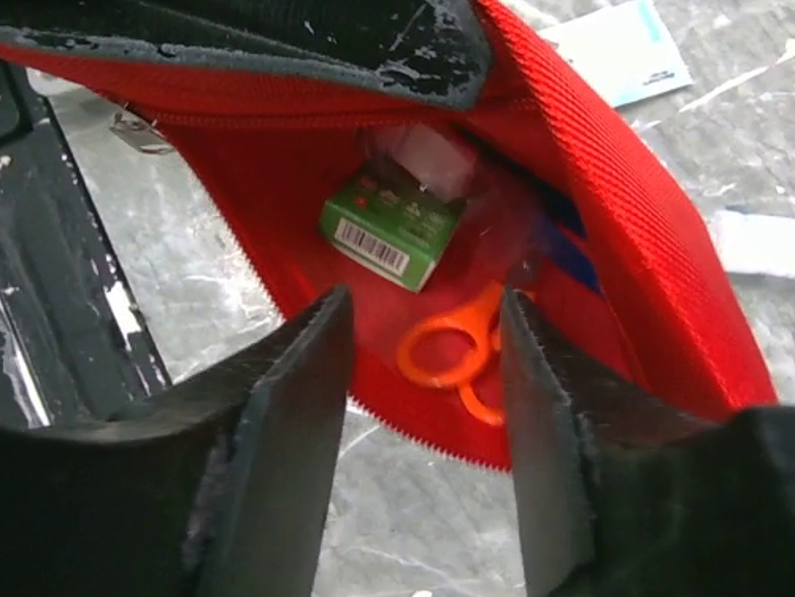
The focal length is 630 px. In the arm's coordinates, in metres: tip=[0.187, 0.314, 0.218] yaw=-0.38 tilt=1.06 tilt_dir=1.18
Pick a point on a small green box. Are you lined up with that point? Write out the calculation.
Small green box: pixel (380, 221)
Where the gripper would land if lowered straight down: (434, 324)
Gap right in the picture ~ -0.012 m
Gap up in the picture ~ 0.021 m
Picture right, in the arm's axes = (cos(yaw), sin(yaw)) = (cos(-0.38), sin(-0.38)) = (0.929, -0.371)
Picture up, in the arm's axes = (-sin(yaw), cos(yaw)) = (0.371, 0.929)
Move = gap right * picture right + gap up * picture up = -0.012 * (0.929, -0.371) + 0.021 * (0.371, 0.929) = (-0.003, 0.024) m
New position = tip + move = (0.187, 0.314) + (-0.003, 0.024) = (0.184, 0.338) m
Distance to move = sqrt((-0.003)**2 + 0.024**2) = 0.024 m
Lined up (within 0.02 m)? 0.024 >= 0.02, so no
